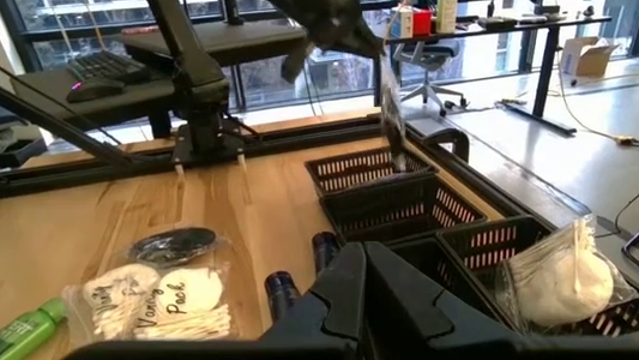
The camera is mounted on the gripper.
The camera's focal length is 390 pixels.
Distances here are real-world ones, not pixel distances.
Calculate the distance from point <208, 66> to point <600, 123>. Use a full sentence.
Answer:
The actual distance between point <208, 66> and point <600, 123> is close to 10.8ft.
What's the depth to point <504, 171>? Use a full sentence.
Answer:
From where the picture was taken, point <504, 171> is about 7.9ft away.
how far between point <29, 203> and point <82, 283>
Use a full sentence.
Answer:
A string stretched from point <29, 203> to point <82, 283> would measure 0.9ft.
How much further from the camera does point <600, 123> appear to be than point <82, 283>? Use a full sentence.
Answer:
Point <600, 123> is farther from the camera than point <82, 283> by 8.2ft.
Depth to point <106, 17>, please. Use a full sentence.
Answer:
The distance between the lens and point <106, 17> is 10.5ft.
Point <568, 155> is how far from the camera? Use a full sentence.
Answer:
Point <568, 155> lies at roughly 8.2ft from the camera.
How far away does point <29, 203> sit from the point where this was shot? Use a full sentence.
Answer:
The camera sees point <29, 203> at a depth of 2.0ft.
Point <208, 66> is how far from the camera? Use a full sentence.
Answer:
The depth of point <208, 66> is 2.1ft.
